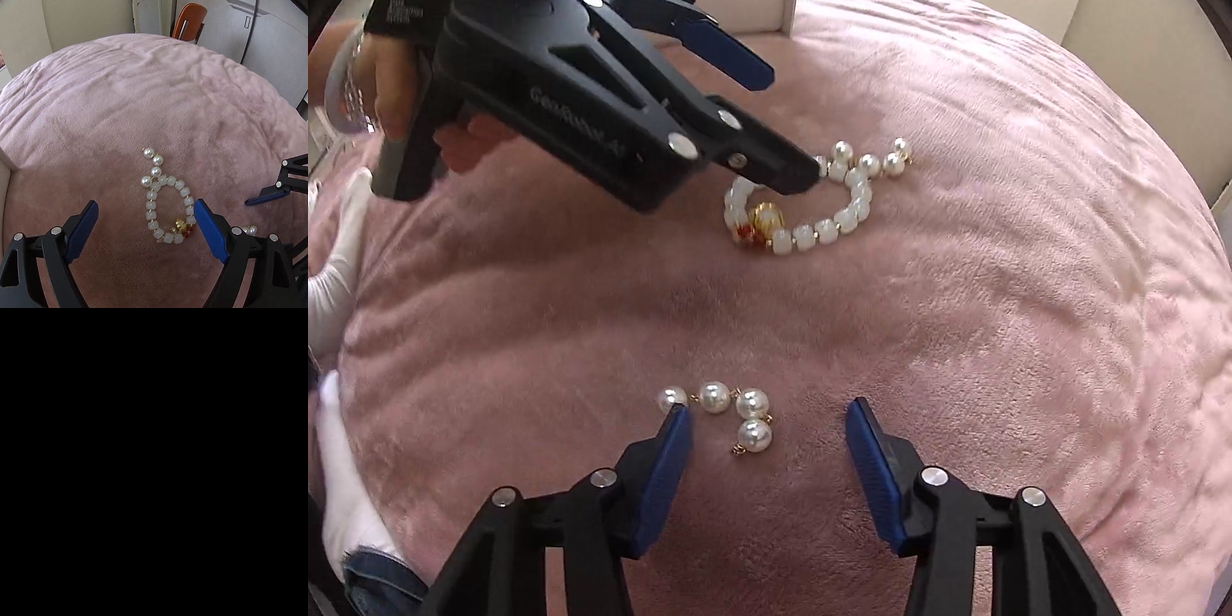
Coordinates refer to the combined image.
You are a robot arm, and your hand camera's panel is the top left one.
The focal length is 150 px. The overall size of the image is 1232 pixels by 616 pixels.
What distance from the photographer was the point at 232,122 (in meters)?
0.206

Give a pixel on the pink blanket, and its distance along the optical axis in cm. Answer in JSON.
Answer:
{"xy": [119, 106], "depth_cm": 20.7}

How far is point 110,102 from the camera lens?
212 mm

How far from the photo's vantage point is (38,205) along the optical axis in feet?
0.400

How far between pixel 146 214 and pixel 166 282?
0.077 meters

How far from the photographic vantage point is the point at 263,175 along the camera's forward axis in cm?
16.2

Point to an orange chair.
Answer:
(188,21)

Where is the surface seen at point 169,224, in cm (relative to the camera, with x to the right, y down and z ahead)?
(1.6, 7.0, 13.4)

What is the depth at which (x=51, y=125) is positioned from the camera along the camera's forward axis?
18.6 cm

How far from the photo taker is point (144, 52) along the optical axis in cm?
34.6

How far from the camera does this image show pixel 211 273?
0.108m

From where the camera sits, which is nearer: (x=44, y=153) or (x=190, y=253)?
(x=190, y=253)

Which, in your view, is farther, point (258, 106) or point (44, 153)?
point (258, 106)

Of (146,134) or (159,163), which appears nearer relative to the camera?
(159,163)

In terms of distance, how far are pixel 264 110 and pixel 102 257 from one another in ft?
1.155

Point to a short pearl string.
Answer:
(155, 163)

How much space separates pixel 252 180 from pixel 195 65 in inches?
11.25

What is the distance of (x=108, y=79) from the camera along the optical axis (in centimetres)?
25.3

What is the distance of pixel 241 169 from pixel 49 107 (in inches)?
12.97

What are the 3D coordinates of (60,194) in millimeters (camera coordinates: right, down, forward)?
(-104, 44, 134)
